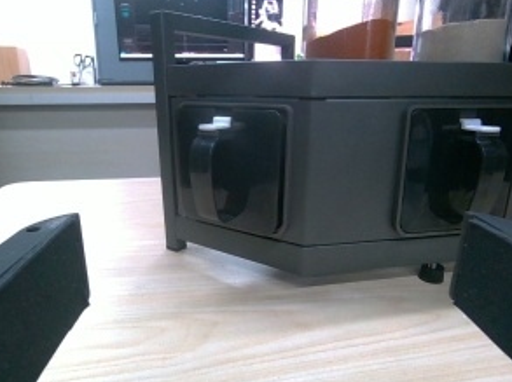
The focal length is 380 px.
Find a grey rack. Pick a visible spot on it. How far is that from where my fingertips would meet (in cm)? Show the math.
Where the fingertips would meet: pixel (262, 226), depth ≈ 11.4 cm
Grey rack: pixel (348, 166), depth ≈ 24.4 cm
Ahead = object depth - fingertip depth = 24.4 - 11.4 = 13.0 cm
Right of the fingertips ≈ 6.6 cm
Down from the fingertips ≈ -3.0 cm
Distance = √(ahead² + right² + down²) = √(13.0² + 6.6² + (-3.0)²) = 14.9 cm
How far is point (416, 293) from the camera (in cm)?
26.1
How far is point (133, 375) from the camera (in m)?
0.182
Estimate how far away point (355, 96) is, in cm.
23.3
